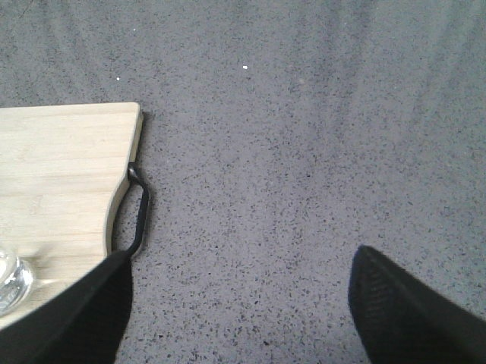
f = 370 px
[request] If every pixel's y were replaced by height minus y, which side would the black handle at (134, 174) land on, left or right?
[reply] Left
[request] With the gripper at the image centre, which of its sides is less likely to bump the wooden board at (66, 155), right or left?
[reply] Right
[request] To centre the wooden board at (66, 155) in the photo, should the camera be panned left or right?
[reply] Left
[request] Would moving the gripper right in the camera's view bring it closer to the black handle at (134, 174)?
[reply] No
